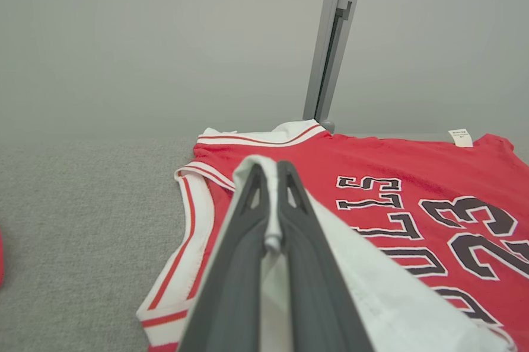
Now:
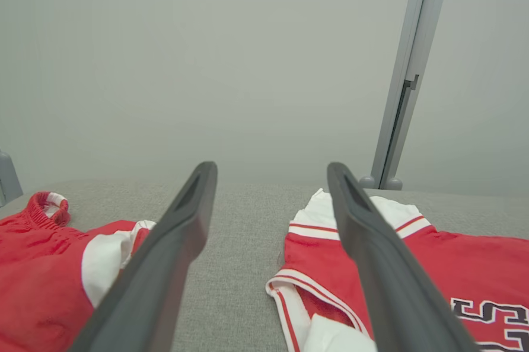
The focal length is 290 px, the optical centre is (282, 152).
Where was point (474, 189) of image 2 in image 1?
[403, 127]
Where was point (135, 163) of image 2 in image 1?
[10, 122]
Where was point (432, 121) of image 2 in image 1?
[365, 56]
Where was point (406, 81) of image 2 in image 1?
[338, 9]
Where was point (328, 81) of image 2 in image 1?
[249, 7]
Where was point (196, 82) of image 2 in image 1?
[73, 9]
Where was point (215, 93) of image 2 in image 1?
[103, 23]
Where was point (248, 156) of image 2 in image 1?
[160, 104]
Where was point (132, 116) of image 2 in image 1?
out of view
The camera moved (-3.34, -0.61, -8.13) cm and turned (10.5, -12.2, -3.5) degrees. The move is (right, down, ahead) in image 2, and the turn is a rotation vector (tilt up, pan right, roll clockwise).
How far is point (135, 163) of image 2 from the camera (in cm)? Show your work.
Same point in image 1: (10, 122)
Lens distortion: too large to triangulate
Depth ~ 75.0 cm
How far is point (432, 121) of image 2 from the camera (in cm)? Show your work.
Same point in image 1: (365, 56)
Lens distortion: small
Corrected for the turn = (365, 56) rotated by (-10.5, 12.2, 3.5) degrees = (437, 114)
Disparity in y = 114 - 121 = -7 px, too small to triangulate
Depth ~ 69.4 cm
